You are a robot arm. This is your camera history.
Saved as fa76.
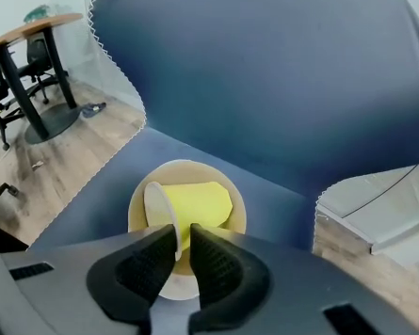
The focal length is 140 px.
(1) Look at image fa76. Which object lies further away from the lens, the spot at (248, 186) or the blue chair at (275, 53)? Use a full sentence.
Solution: Comparing how far the spot at (248, 186) and the blue chair at (275, 53) are from the camera, the farther is the spot at (248, 186).
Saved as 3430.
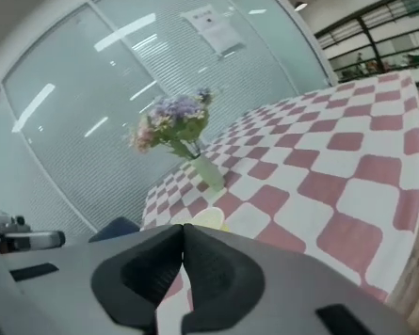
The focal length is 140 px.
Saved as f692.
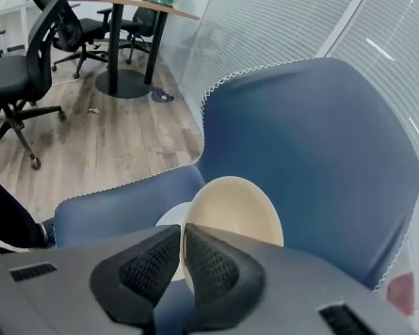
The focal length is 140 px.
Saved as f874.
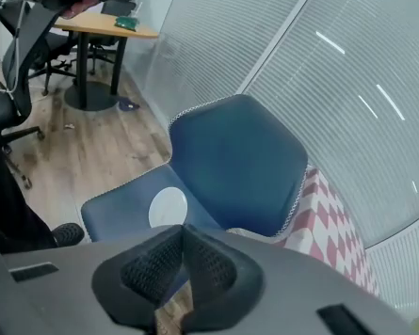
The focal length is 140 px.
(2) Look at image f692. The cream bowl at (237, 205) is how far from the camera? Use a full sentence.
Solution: The distance from the camera to the cream bowl at (237, 205) comes out to 16.3 cm.
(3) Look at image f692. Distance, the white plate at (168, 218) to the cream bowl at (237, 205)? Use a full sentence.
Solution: distance from the white plate at (168, 218) to the cream bowl at (237, 205) is roughly 20.1 cm
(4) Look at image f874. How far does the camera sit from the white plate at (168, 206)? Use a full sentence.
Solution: The z-distance from the camera to the white plate at (168, 206) is 49.2 cm.
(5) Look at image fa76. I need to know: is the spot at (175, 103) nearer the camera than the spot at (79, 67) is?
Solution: yes
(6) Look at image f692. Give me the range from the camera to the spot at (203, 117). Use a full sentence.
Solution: The camera is separated from the spot at (203, 117) by 30.1 cm.
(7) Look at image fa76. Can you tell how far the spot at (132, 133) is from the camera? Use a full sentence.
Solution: As far as I can tell, the spot at (132, 133) is 91.8 cm from the camera.
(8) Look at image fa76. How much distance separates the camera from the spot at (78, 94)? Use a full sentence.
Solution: The distance from the camera to the spot at (78, 94) is 105.3 cm.
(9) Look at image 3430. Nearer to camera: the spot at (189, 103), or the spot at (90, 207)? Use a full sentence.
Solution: Of the spot at (189, 103) and the spot at (90, 207), the one in front from the camera's view is the spot at (189, 103).
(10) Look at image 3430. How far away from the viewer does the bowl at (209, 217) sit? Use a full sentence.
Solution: The distance between the lens and the bowl at (209, 217) is 26.9 cm.
